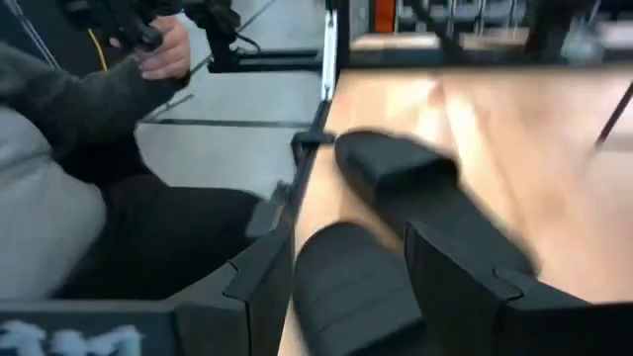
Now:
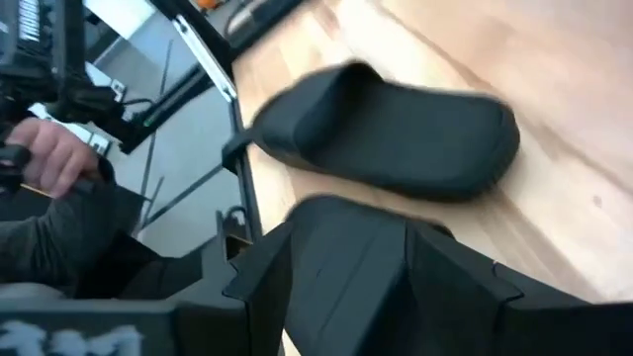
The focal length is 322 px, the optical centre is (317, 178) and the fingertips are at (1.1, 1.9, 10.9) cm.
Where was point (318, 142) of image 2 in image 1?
[388, 189]
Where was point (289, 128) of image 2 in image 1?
[379, 168]
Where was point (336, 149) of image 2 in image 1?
[399, 203]
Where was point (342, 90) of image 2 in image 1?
[429, 168]
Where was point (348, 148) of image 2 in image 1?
[407, 210]
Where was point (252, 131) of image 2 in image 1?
[338, 141]
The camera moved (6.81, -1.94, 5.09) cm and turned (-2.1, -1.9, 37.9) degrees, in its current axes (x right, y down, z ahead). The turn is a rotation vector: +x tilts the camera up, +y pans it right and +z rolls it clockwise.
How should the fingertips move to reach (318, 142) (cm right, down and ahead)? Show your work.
Same point in image 1: (388, 189)
Lens distortion: small
Without the rotation = (388, 189) rotated by (2.1, 1.9, -37.9) degrees = (387, 128)
Shift in x = 387 - 318 = 69 px
Pixels from centre = 387 - 317 = 70 px
Depth = (focal length * move right - pixels from centre * move ahead) / shift = (322 * 6.81 - 70 * 5.09) / 69 = (2192.82 - 356.3) / 69 = 1836.52 / 69 = 26.6 cm
Right of the camera = (x - centre x) * depth / focal length = (318 - 317) * 26.6 / 322 = 0.1 cm
Down from the camera = (y - centre y) * depth / focal length = (142 - 178) * 26.6 / 322 = -3.0 cm
Offset = (right, down, depth) - fingertips = (0.1, -3.0, 26.6) - (1.1, 1.9, 10.9) = (-1.0, -4.9, 15.7) cm
Between the fingers? no
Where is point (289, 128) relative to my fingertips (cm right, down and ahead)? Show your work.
Same point in image 1: (379, 168)
Lens distortion: small
Without the rotation = (379, 168) rotated by (2.1, 1.9, -37.9) degrees = (366, 117)
Shift in x = 366 - 289 = 77 px
Pixels from centre = 366 - 317 = 49 px
Depth = (focal length * move right - pixels from centre * move ahead) / shift = (322 * 6.81 - 49 * 5.09) / 77 = (2192.82 - 249.41) / 77 = 1943.41 / 77 = 25.2 cm
Right of the camera = (x - centre x) * depth / focal length = (289 - 317) * 25.2 / 322 = -2.2 cm
Down from the camera = (y - centre y) * depth / focal length = (128 - 178) * 25.2 / 322 = -3.9 cm
Offset = (right, down, depth) - fingertips = (-2.2, -3.9, 25.2) - (1.1, 1.9, 10.9) = (-3.3, -5.8, 14.3) cm
Between the fingers? no
